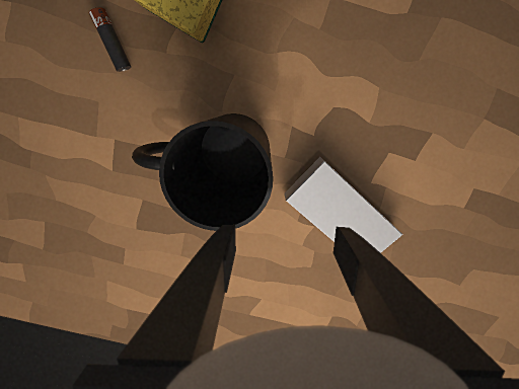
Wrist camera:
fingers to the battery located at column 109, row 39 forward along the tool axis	14.3 cm
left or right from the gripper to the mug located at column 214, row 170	left
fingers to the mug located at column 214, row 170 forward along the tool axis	15.4 cm
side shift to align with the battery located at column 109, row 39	left by 15.2 cm
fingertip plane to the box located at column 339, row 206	13.6 cm
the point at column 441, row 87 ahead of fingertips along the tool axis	16.0 cm
